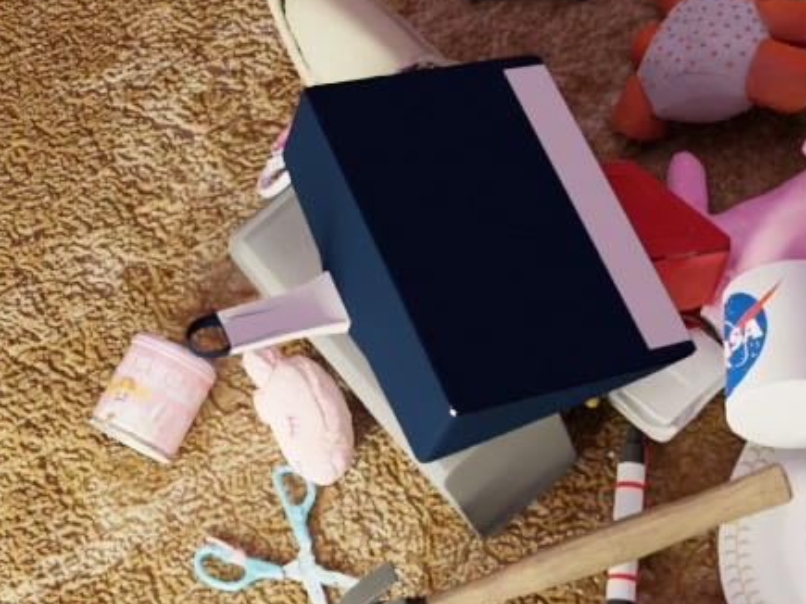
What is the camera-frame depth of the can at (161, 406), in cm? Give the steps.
Edges: (180, 343), (125, 445)
Actual size across the line of sight ≈ 8.4 cm
Size in pixels = √((180 − 125)² + (445 − 343)²) = 116 px
Focal length ≈ 1700 px
Depth = focal length × actual size / size in pixels = 1700 × 8.4 / 116 = 123.1 cm
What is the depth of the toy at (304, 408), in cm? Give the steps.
Edges: (257, 349), (336, 481)
Actual size across the line of sight ≈ 10.8 cm
Size in pixels = √((336 − 257)² + (481 − 349)²) = 154 px
Depth = focal length × actual size / size in pixels = 1700 × 10.8 / 154 = 119.2 cm
